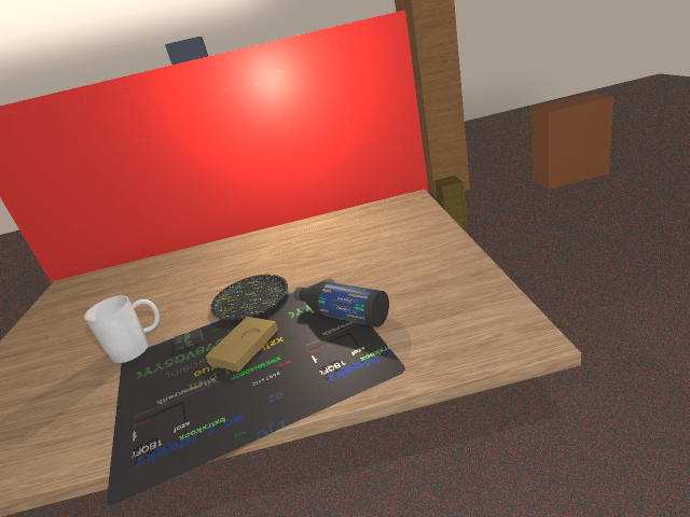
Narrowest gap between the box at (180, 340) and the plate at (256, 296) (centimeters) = 5
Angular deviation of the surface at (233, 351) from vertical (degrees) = 90
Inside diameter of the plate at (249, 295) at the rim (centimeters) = 17
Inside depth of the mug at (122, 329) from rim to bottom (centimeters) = 10
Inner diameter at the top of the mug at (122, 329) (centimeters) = 8
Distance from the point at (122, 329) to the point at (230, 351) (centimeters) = 24
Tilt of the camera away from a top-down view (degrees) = 63
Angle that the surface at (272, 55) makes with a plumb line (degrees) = 0
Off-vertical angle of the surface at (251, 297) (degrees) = 90
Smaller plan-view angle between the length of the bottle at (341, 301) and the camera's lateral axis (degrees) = 33
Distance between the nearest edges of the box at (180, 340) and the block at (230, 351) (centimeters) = 7
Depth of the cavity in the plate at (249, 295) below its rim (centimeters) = 1
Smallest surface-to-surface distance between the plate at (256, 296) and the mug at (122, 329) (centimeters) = 11
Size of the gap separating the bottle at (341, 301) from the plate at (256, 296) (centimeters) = 5
